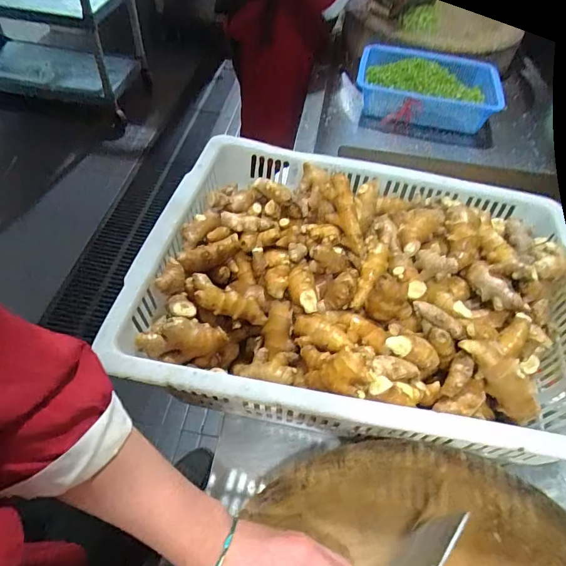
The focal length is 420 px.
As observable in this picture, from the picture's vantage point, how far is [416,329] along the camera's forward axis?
480 mm

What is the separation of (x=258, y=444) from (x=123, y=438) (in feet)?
0.69

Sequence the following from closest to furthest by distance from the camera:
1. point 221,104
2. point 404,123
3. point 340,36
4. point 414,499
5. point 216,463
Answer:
point 414,499 < point 216,463 < point 404,123 < point 340,36 < point 221,104

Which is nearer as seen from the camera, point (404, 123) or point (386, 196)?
point (386, 196)

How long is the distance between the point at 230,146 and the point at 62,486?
0.42 metres

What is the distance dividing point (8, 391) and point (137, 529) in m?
0.14

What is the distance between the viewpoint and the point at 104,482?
298 millimetres

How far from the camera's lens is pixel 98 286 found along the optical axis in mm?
1181

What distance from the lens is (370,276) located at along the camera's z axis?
1.579 ft

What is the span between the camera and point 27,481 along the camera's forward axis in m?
0.28

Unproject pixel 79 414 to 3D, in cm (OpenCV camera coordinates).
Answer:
(-13.9, 9.0, 29.1)

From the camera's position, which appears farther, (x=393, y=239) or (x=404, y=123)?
(x=404, y=123)

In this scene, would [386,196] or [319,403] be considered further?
[386,196]

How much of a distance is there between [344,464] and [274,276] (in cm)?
20.5

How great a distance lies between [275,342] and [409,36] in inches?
34.57

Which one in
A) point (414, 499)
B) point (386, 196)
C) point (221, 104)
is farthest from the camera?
point (221, 104)

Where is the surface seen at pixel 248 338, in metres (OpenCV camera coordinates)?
(-0.039, 0.064, 0.490)

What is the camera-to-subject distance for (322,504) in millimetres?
397

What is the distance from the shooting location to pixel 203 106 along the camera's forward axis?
190.6cm

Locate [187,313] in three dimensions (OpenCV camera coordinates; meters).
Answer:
(-0.098, 0.031, 0.435)

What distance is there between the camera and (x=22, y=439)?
26.9 centimetres

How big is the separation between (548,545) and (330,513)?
0.20 meters

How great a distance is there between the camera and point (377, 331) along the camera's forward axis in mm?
461
